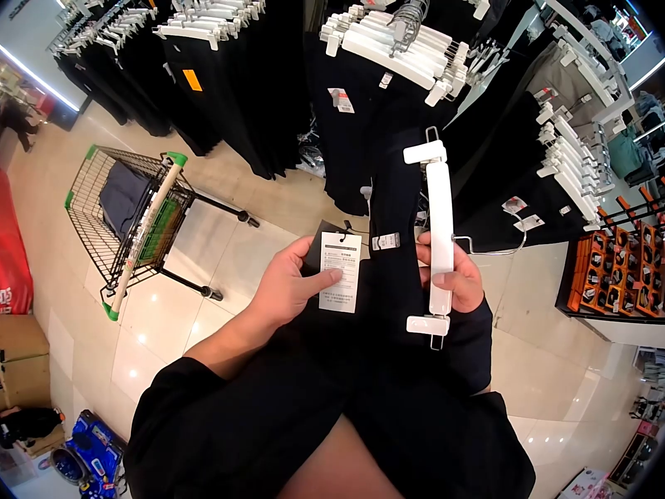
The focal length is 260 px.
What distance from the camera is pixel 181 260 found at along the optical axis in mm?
1401

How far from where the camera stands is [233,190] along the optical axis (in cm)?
157.1

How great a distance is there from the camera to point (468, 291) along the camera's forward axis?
283mm

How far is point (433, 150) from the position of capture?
12.37 inches

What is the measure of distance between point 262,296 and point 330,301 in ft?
0.304

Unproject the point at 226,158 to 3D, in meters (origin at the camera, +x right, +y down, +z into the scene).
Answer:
(-0.733, -0.633, 1.601)

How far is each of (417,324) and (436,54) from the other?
53.6 cm

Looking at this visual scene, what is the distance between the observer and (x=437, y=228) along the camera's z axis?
31.6cm

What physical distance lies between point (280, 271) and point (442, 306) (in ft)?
0.711

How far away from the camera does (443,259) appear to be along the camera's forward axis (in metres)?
0.312

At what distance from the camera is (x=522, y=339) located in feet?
4.670

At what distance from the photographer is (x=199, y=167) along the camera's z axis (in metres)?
1.589

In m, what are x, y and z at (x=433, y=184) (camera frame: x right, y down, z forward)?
(0.136, -0.085, 0.316)

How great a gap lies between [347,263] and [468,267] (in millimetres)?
162

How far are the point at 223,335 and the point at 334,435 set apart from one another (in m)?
0.218

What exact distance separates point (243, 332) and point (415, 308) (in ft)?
0.784

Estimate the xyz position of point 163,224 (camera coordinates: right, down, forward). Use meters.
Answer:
(-0.708, -0.105, 0.902)

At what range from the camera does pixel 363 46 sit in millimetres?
389
